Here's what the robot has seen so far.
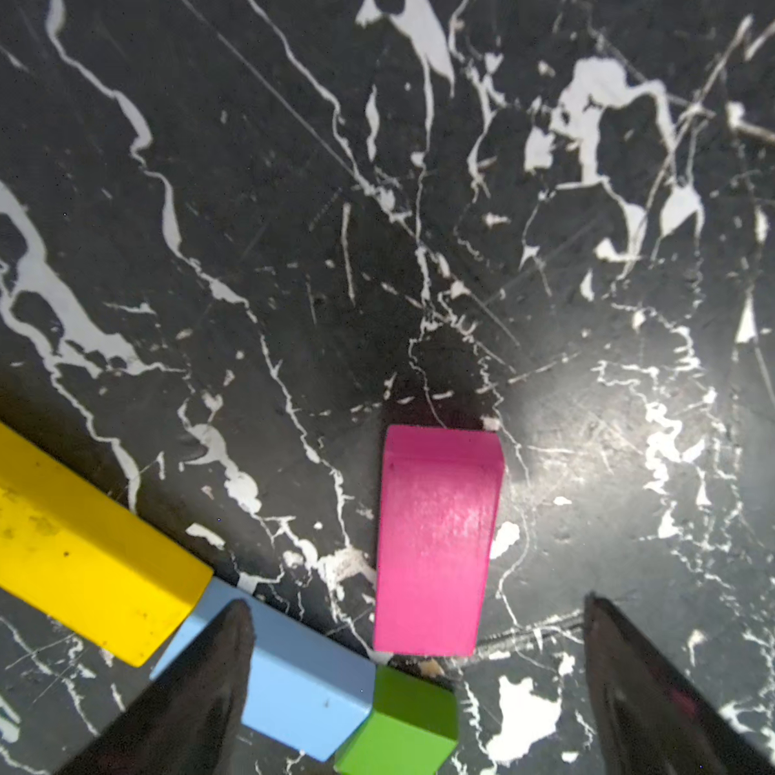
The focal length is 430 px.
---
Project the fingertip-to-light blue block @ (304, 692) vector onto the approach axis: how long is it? 1.2 centimetres.
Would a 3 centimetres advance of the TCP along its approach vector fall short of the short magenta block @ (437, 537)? No.
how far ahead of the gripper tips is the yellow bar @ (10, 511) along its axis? 2.0 centimetres.
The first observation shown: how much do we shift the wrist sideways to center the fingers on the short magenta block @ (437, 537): 0.3 centimetres right.
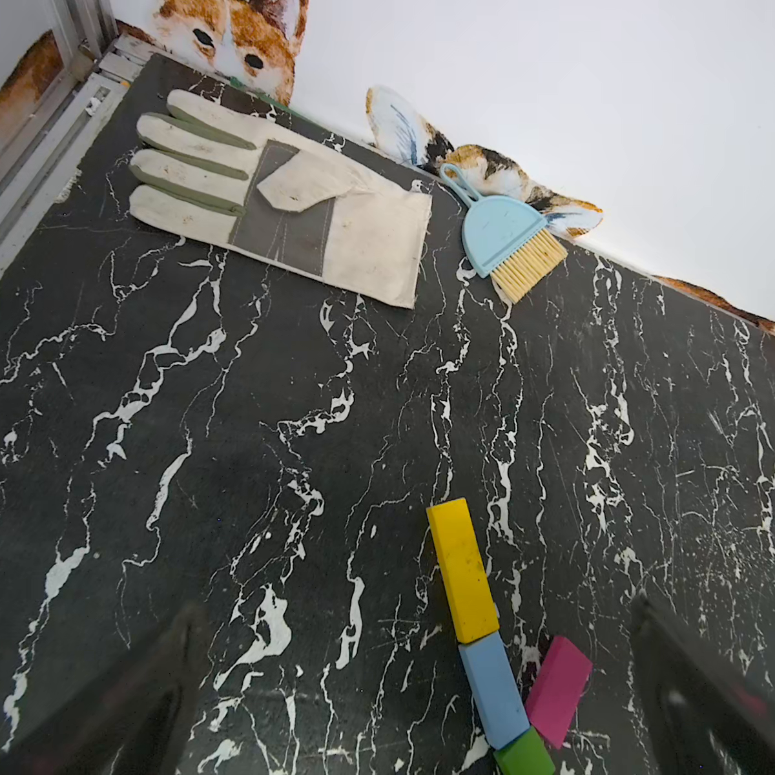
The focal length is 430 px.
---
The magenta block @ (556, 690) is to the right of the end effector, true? Yes.
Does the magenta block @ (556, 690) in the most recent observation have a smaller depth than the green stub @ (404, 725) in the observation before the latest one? No.
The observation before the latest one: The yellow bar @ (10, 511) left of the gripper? Yes.
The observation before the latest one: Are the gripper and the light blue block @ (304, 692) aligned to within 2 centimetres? No.
